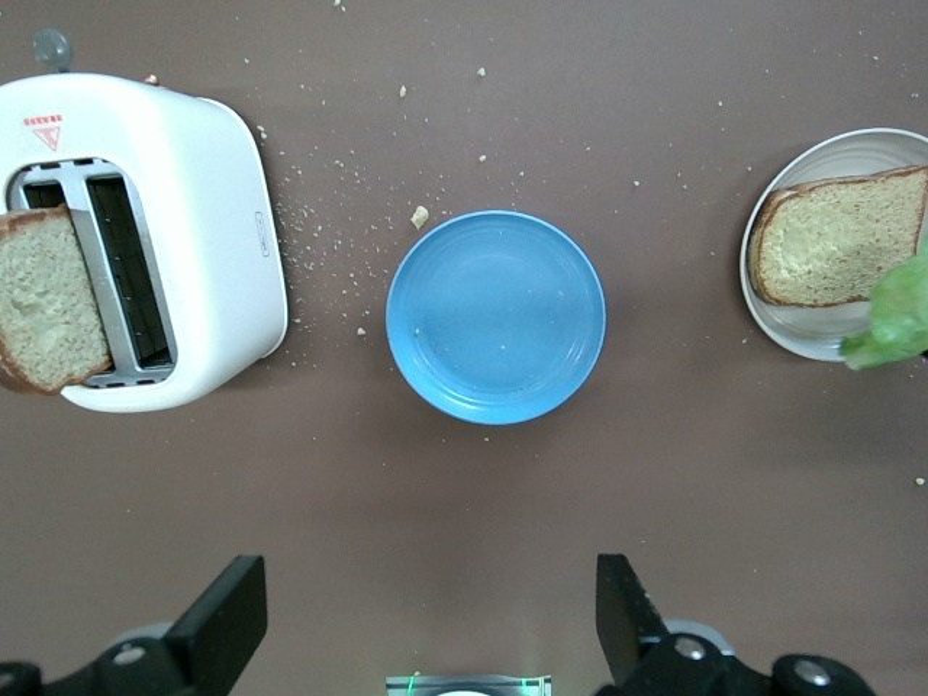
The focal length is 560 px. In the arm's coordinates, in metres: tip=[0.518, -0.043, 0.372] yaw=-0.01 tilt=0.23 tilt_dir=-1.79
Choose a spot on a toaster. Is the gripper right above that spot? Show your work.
Toaster: pixel (155, 173)
Going straight down, the gripper lands at: (477, 295)
Offset right in the image ≈ -0.195 m
Offset up in the image ≈ 0.112 m
Image right, in the arm's axes = (cos(yaw), sin(yaw)) = (cos(-0.01), sin(-0.01)) = (1.000, -0.010)
Image up, in the arm's axes = (-sin(yaw), cos(yaw)) = (0.010, 1.000)
Move = offset right · image right + offset up · image up = -0.195 · (1.000, -0.010) + 0.112 · (0.010, 1.000) = (-0.194, 0.114) m
Target = tip + move = (0.518, -0.043) + (-0.194, 0.114) = (0.324, 0.071) m
Length of the move = √((-0.194)² + 0.114²) = 0.225 m
Lined up (within 0.02 m)? 0.225 ≥ 0.02, so no
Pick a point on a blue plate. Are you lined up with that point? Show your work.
Blue plate: pixel (495, 303)
Going straight down, the gripper lands at: (477, 295)
Offset right in the image ≈ 0.017 m
Offset up in the image ≈ -0.008 m
Image right, in the arm's axes = (cos(yaw), sin(yaw)) = (cos(-0.01), sin(-0.01)) = (1.000, -0.010)
Image up, in the arm's axes = (-sin(yaw), cos(yaw)) = (0.010, 1.000)
Move = offset right · image right + offset up · image up = 0.017 · (1.000, -0.010) + (-0.008) · (0.010, 1.000) = (0.017, -0.008) m
Target = tip + move = (0.518, -0.043) + (0.017, -0.008) = (0.535, -0.051) m
Length of the move = √(0.017² + (-0.008)²) = 0.019 m
Lined up (within 0.02 m)? 0.019 < 0.02, so yes
